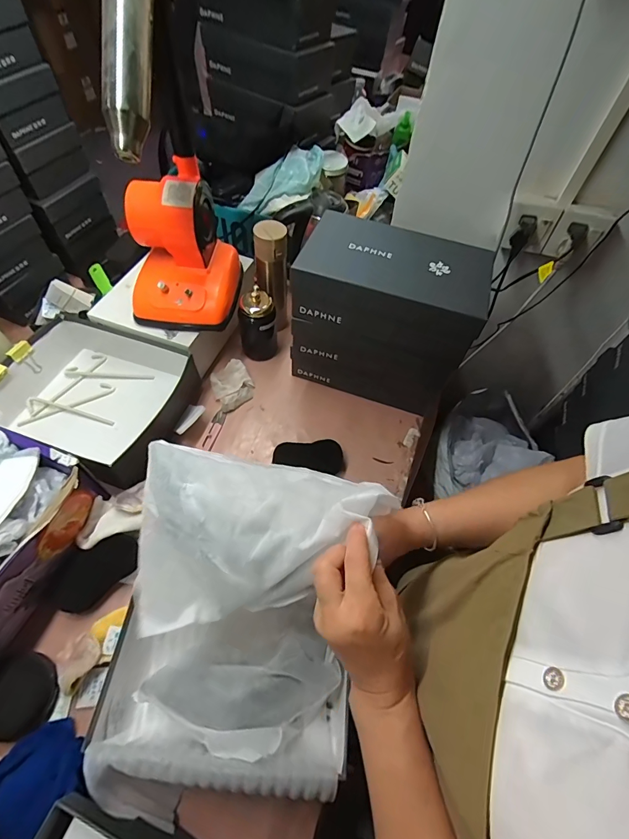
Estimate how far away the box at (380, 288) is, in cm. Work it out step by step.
Edge pixels: (293, 264), (487, 312)
Actual size ~ 33.5 cm
Size in pixels = sqrt((487 - 293)**2 + (312 - 264)**2) = 200 px
Focal length ~ 380 px
Distance from the camera = focal length * actual size / size in pixels = 380 * 33.5 / 200 = 63.6 cm
